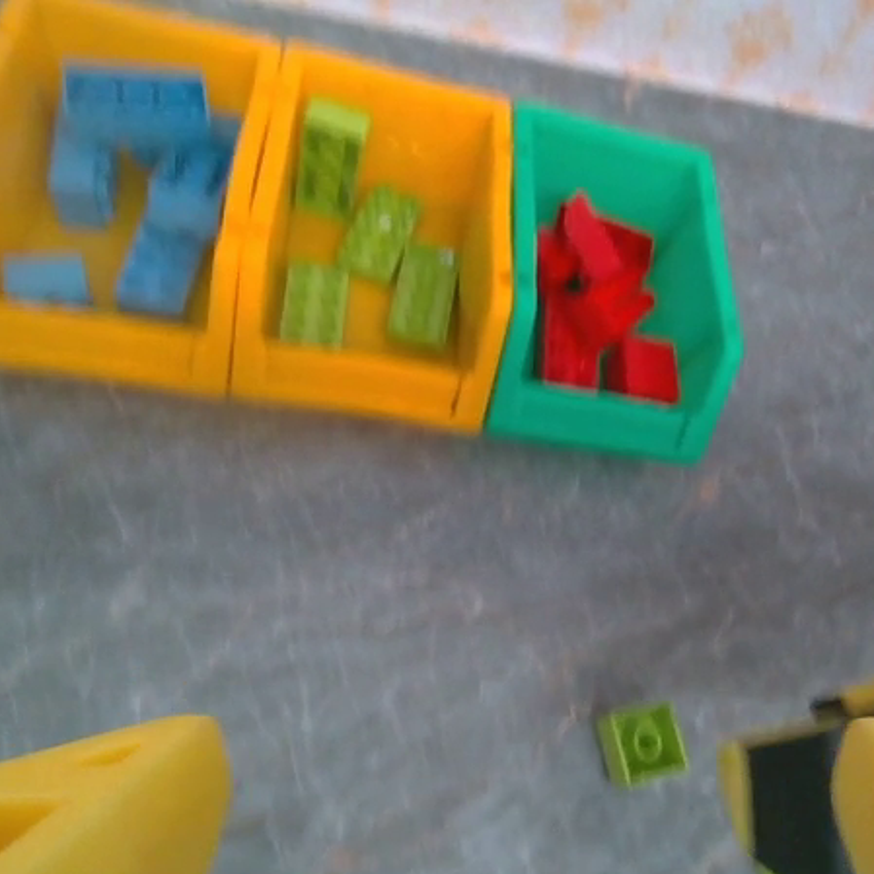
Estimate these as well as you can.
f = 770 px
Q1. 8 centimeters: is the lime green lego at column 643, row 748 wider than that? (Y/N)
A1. N

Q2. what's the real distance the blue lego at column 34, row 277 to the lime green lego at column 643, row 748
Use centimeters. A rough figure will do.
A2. Approx. 35 centimeters

